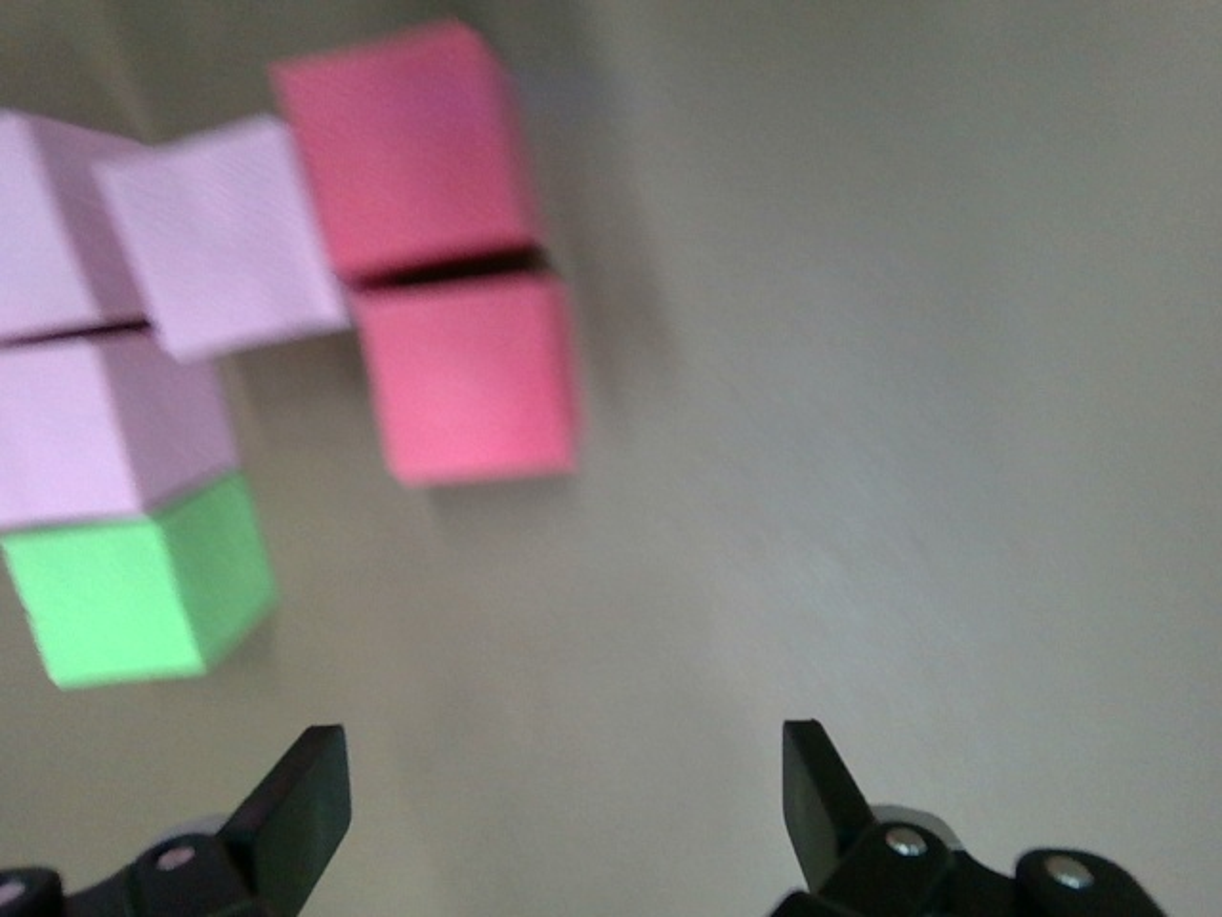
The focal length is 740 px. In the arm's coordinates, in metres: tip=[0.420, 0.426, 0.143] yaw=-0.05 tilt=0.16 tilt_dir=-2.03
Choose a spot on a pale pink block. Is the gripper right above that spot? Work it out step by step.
Pale pink block: at (214, 211)
Where the gripper would land: (607, 513)
Offset right in the image: about -0.112 m
Offset up in the image: about 0.118 m
Image right, in the arm's axes = (cos(yaw), sin(yaw)) = (cos(-0.05), sin(-0.05)) = (0.999, -0.050)
Image up, in the arm's axes = (-sin(yaw), cos(yaw)) = (0.050, 0.999)
Move = offset right * image right + offset up * image up = -0.112 * (0.999, -0.050) + 0.118 * (0.050, 0.999) = (-0.106, 0.123) m
Target = tip + move = (0.420, 0.426) + (-0.106, 0.123) = (0.314, 0.549) m
Length of the move = sqrt((-0.106)^2 + 0.123^2) = 0.162 m
Lined up (within 0.02 m)? 0.162 >= 0.02, so no
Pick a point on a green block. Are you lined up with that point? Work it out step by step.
Green block: at (134, 600)
Where the gripper would land: (607, 513)
Offset right in the image: about -0.171 m
Offset up in the image: about -0.017 m
Image right, in the arm's axes = (cos(yaw), sin(yaw)) = (cos(-0.05), sin(-0.05)) = (0.999, -0.050)
Image up, in the arm's axes = (-sin(yaw), cos(yaw)) = (0.050, 0.999)
Move = offset right * image right + offset up * image up = -0.171 * (0.999, -0.050) + (-0.017) * (0.050, 0.999) = (-0.172, -0.008) m
Target = tip + move = (0.420, 0.426) + (-0.172, -0.008) = (0.248, 0.418) m
Length of the move = sqrt((-0.172)^2 + (-0.008)^2) = 0.172 m
Lined up (within 0.02 m)? 0.172 >= 0.02, so no
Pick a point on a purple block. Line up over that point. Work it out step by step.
Purple block: at (65, 277)
Where the gripper would land: (607, 513)
Offset right in the image: about -0.165 m
Offset up in the image: about 0.099 m
Image right, in the arm's axes = (cos(yaw), sin(yaw)) = (cos(-0.05), sin(-0.05)) = (0.999, -0.050)
Image up, in the arm's axes = (-sin(yaw), cos(yaw)) = (0.050, 0.999)
Move = offset right * image right + offset up * image up = -0.165 * (0.999, -0.050) + 0.099 * (0.050, 0.999) = (-0.160, 0.107) m
Target = tip + move = (0.420, 0.426) + (-0.160, 0.107) = (0.260, 0.533) m
Length of the move = sqrt((-0.160)^2 + 0.107^2) = 0.192 m
Lined up already (within 0.02 m)? 0.192 >= 0.02, so no
